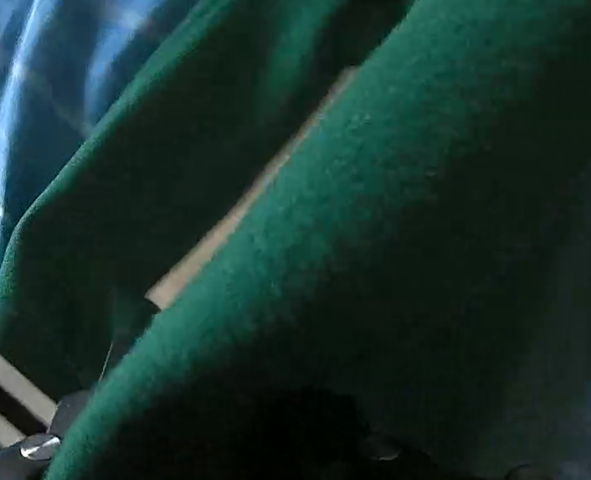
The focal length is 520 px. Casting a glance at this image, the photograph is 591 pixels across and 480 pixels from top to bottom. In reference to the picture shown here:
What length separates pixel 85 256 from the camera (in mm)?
207

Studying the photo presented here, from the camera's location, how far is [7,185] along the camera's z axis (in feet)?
0.758

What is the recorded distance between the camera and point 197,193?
0.762 feet

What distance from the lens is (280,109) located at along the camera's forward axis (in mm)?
242

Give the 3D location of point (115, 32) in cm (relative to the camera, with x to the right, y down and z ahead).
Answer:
(-9.6, -11.5, 25.3)

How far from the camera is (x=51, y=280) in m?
0.199

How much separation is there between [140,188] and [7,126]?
93 millimetres

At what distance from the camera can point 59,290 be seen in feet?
0.660

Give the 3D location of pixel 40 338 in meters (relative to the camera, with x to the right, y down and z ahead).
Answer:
(-0.107, 0.043, 0.197)

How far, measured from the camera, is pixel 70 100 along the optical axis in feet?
0.810

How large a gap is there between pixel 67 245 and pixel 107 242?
18 mm

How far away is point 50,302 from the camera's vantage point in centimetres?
19.9

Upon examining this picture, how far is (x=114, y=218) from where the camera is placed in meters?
0.214

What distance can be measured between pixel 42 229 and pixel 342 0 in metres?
0.185

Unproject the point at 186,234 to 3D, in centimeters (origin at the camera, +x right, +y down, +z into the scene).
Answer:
(-4.9, -0.2, 23.0)

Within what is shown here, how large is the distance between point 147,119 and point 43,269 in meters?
0.081
